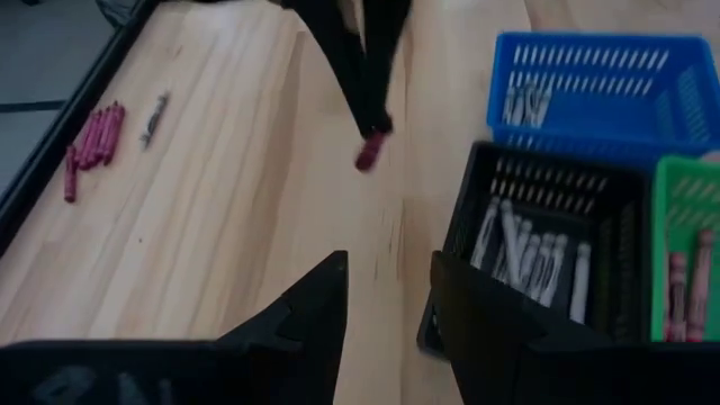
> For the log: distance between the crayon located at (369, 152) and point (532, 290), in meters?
0.163
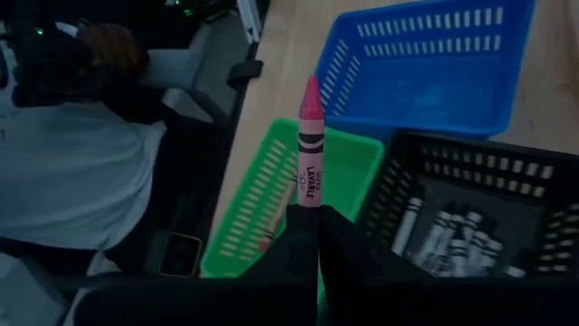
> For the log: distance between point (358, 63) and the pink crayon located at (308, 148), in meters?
0.246
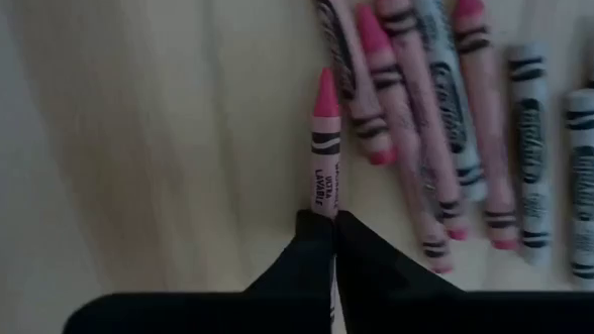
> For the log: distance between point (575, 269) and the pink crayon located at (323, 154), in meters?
0.102
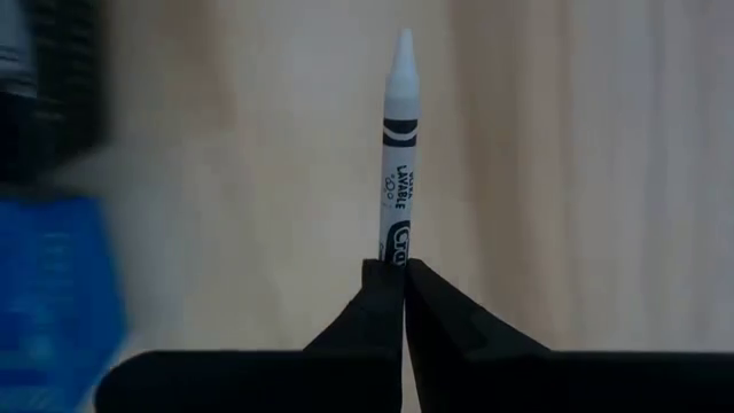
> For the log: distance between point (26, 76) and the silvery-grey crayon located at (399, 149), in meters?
0.198
